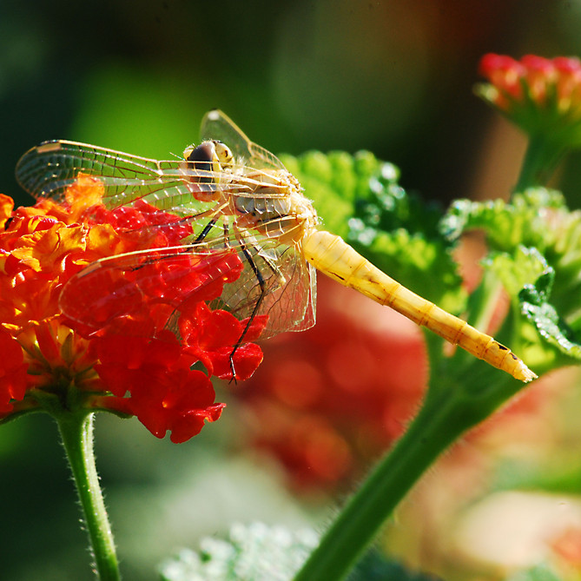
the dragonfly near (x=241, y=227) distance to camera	12.6 cm
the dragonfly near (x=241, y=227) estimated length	5.3 cm
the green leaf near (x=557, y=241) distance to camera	13.3 cm
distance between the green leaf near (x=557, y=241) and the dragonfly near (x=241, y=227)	3.3 cm
